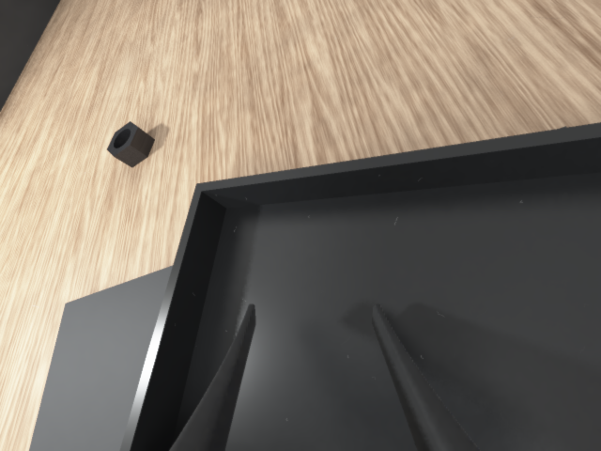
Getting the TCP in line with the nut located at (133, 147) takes 17.3 cm left and 6.9 cm up.
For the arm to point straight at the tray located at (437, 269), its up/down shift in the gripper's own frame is 1.8 cm up.
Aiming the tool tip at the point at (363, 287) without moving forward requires 2.6 cm right and 0.4 cm up.
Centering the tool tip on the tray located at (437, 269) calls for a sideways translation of 5.9 cm right.
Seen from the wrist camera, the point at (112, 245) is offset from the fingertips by 18.0 cm left.
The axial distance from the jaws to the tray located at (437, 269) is 1.1 cm.
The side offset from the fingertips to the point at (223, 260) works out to 5.8 cm left.
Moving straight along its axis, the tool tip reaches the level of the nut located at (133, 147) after 17.0 cm.
